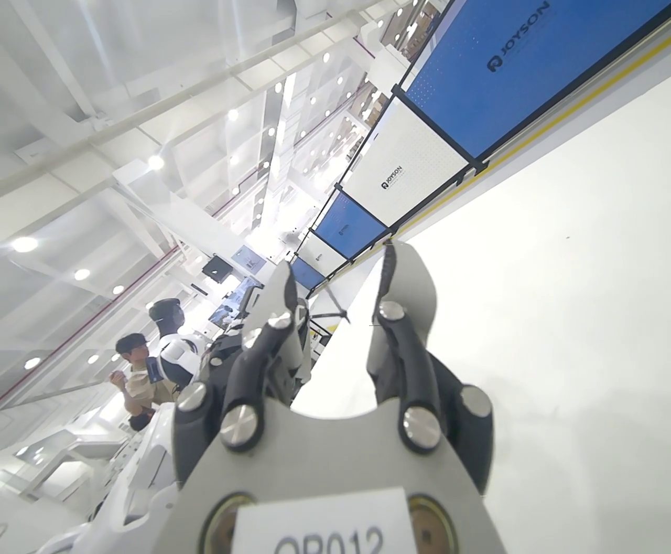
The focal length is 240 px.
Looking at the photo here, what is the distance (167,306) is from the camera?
1.396 metres

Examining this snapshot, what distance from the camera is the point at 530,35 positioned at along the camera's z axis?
4.336 feet

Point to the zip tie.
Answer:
(338, 314)

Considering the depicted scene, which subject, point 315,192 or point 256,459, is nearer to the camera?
point 256,459

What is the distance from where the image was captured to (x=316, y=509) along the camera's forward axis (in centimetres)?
4.7

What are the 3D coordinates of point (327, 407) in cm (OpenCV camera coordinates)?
(-4.1, 27.7, 43.8)

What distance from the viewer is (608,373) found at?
0.156m

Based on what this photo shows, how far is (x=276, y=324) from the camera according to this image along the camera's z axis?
8.6 centimetres

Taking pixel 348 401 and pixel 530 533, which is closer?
pixel 530 533

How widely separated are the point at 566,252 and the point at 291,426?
0.303 metres

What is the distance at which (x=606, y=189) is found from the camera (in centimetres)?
24.7

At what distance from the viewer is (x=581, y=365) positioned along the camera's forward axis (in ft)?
0.560

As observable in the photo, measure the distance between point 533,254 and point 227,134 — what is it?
4598 mm

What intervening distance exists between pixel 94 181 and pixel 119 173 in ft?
0.708

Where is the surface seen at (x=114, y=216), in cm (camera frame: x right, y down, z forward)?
(-323.3, -60.2, 321.8)

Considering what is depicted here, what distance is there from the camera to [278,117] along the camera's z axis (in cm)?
453.5

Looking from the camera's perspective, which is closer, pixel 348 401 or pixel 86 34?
pixel 348 401

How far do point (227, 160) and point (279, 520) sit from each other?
4.958 meters
